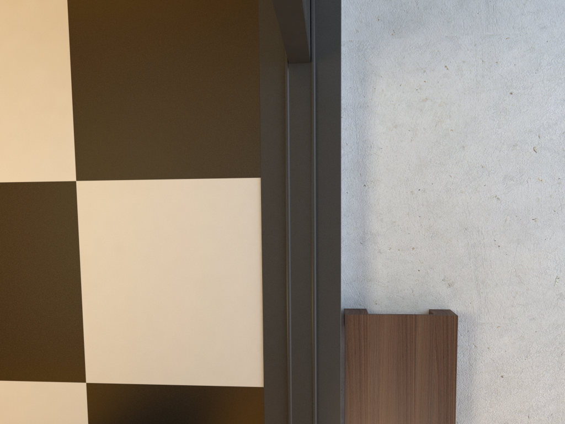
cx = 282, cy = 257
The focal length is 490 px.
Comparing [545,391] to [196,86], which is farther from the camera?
[545,391]

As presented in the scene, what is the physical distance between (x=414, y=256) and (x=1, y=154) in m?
1.38

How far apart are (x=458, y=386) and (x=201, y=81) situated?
50.7 inches

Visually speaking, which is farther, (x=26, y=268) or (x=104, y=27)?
(x=26, y=268)

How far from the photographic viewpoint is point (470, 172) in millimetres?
1565

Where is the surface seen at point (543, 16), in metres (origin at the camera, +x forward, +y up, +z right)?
(1.50, 0.74, 0.81)

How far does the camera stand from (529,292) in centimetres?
158

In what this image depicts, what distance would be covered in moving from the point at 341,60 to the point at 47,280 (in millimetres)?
1159

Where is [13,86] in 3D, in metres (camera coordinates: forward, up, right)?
(1.55, 0.54, -0.85)

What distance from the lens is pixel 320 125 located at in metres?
1.46

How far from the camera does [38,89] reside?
5.05 ft

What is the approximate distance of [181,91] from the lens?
1.50 meters

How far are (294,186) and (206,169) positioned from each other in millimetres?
280

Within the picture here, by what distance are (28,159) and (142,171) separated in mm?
378

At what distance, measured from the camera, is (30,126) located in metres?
1.55

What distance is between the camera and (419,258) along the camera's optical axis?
161 centimetres

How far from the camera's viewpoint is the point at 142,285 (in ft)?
5.14

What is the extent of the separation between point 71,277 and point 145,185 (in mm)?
391

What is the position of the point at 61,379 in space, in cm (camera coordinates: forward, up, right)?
(162, -40, -74)

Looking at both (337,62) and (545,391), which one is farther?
(545,391)

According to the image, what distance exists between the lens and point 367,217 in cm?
161
